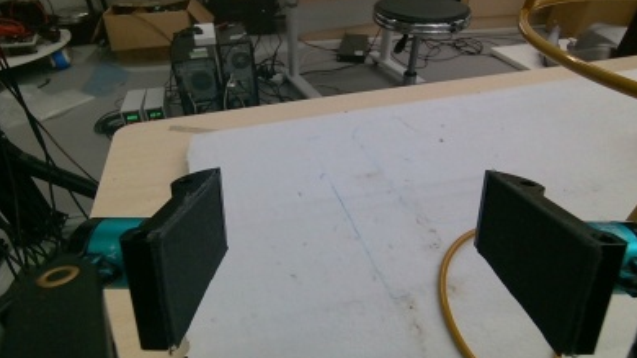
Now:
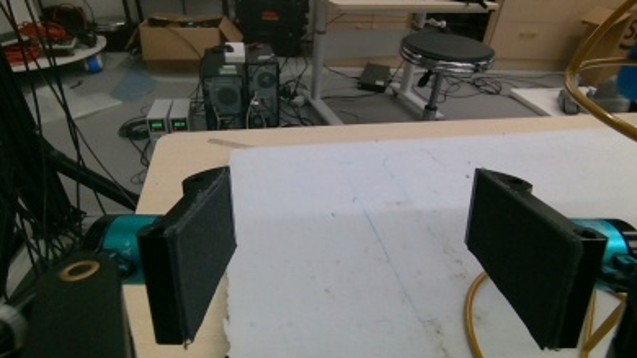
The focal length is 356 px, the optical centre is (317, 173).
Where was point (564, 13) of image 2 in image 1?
out of view
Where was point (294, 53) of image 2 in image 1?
[268, 29]
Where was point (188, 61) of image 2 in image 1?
[159, 48]
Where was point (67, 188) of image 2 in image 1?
[43, 191]
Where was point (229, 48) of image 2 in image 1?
[198, 30]
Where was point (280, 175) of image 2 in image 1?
[243, 158]
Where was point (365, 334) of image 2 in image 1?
[333, 318]
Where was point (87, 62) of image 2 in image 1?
[53, 59]
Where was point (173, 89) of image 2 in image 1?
[147, 78]
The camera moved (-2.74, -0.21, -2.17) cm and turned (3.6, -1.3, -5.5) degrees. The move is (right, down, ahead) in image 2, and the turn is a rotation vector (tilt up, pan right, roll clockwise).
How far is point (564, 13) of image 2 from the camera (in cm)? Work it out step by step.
Match in image 1: out of view, so can't triangulate
Depth ≈ 270.4 cm
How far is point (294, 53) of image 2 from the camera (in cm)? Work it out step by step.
Match in image 1: (268, 29)
Lens distortion: small
Without the rotation = (268, 29) rotated by (-3.6, 1.3, 5.5) degrees = (290, 51)
Disparity in x = 290 − 294 = -4 px, too small to triangulate
Depth ≈ 282.5 cm
